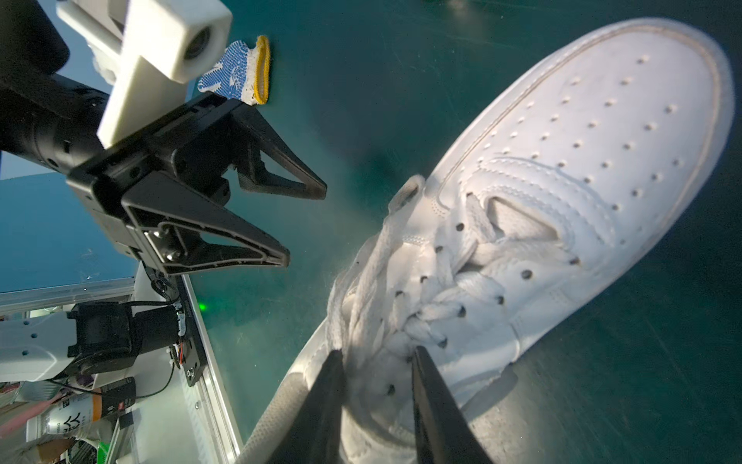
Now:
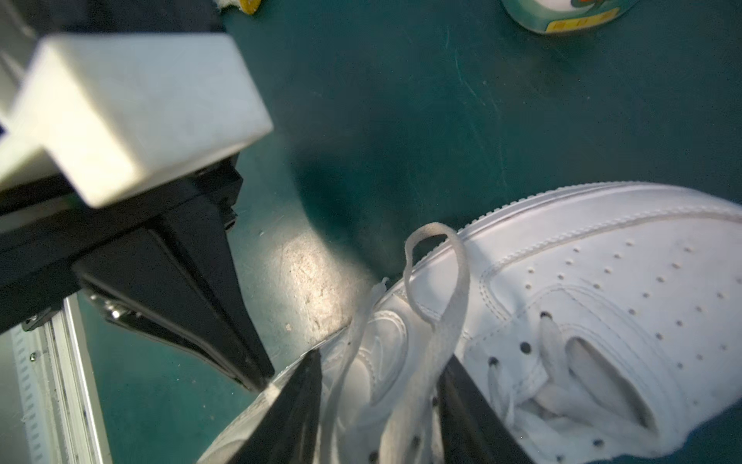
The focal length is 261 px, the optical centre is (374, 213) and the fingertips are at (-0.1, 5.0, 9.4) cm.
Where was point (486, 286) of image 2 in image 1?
[436, 200]
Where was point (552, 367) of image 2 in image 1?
[476, 231]
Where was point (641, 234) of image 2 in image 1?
[538, 93]
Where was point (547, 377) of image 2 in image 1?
[474, 241]
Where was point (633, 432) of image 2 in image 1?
[540, 247]
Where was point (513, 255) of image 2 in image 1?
[453, 166]
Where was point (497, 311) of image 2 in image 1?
[442, 212]
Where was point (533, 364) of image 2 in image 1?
[465, 236]
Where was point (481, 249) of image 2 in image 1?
[436, 177]
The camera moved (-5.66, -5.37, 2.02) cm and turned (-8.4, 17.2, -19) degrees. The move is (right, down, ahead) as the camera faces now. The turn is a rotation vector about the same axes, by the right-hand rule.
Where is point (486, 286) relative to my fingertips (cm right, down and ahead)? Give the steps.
In image 1: (436, 200)
Lens distortion: small
With the camera's turn undone = (436, 200) rotated by (8.4, -17.2, 19) degrees = (365, 170)
Shift in x = 365 - 486 = -121 px
Pixels from centre = 365 - 374 = -9 px
Depth = (focal length × move right - pixels from centre × move ahead) / shift = (261 × (-5.66) - (-9) × 2.02) / (-121) = (-1477.26 - (-18.18)) / (-121) = -1459.08 / (-121) = 12.1 cm
Right of the camera ≈ 5.2 cm
Down from the camera ≈ 3.2 cm
Offset = (right, down, depth) - fingertips = (5.2, 3.2, 12.1) - (-0.1, 5.0, 9.4) = (5.3, -1.8, 2.7) cm
Between the fingers? no
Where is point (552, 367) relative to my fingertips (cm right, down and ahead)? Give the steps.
In image 1: (476, 231)
Lens distortion: small
With the camera's turn undone = (476, 231) rotated by (8.4, -17.2, 19) degrees = (389, 211)
Shift in x = 389 - 552 = -163 px
Pixels from centre = 389 - 374 = 15 px
Depth = (focal length × move right - pixels from centre × move ahead) / shift = (261 × (-5.66) - 15 × 2.02) / (-163) = (-1477.26 - 30.3) / (-163) = -1507.56 / (-163) = 9.2 cm
Right of the camera ≈ 6.3 cm
Down from the camera ≈ 5.1 cm
Offset = (right, down, depth) - fingertips = (6.3, 5.1, 9.2) - (-0.1, 5.0, 9.4) = (6.4, 0.1, -0.2) cm
Between the fingers? no
